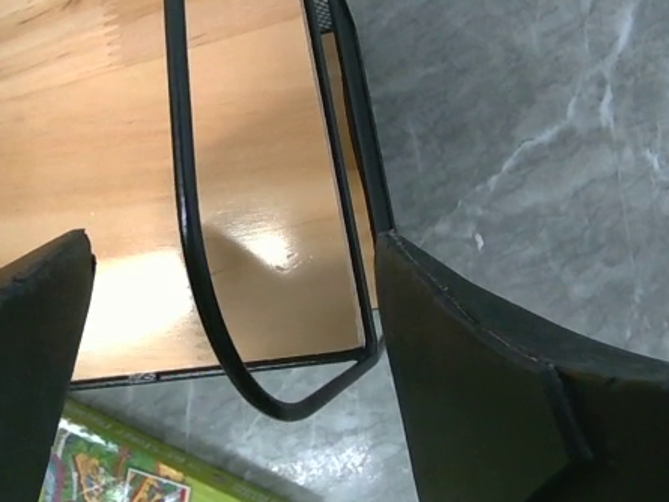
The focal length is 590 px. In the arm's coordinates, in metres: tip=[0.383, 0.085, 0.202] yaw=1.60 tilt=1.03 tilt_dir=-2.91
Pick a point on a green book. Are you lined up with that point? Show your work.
Green book: pixel (115, 484)
Spot straight below the gripper: (260, 247)
Gap right in the image ≈ -0.136 m
Gap up in the image ≈ -0.135 m
Image right, in the arm's axes = (cos(yaw), sin(yaw)) = (cos(1.60), sin(1.60)) = (-0.029, 1.000)
Image up, in the arm's axes = (-sin(yaw), cos(yaw)) = (-1.000, -0.029)
Move = gap right × image right + gap up × image up = -0.136 × (-0.029, 1.000) + (-0.135) × (-1.000, -0.029) = (0.139, -0.132) m
New position = tip + move = (0.383, 0.085) + (0.139, -0.132) = (0.522, -0.047) m
Distance to move = √(0.139² + (-0.132)²) = 0.192 m
Lined up (within 0.02 m)? 0.192 ≥ 0.02, so no
